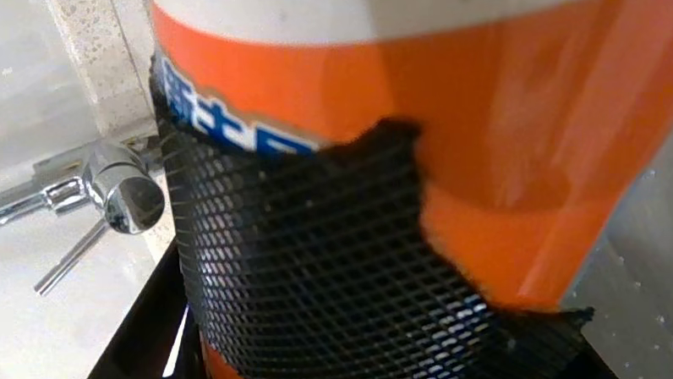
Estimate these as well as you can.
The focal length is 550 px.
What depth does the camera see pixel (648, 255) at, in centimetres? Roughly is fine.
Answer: 38 centimetres
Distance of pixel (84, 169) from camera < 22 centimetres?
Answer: No
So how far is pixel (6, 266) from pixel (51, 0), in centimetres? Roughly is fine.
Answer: 23 centimetres
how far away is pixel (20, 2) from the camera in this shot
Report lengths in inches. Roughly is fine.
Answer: 16 inches
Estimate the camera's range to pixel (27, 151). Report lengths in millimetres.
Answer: 442 millimetres
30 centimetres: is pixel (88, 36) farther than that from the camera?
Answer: Yes
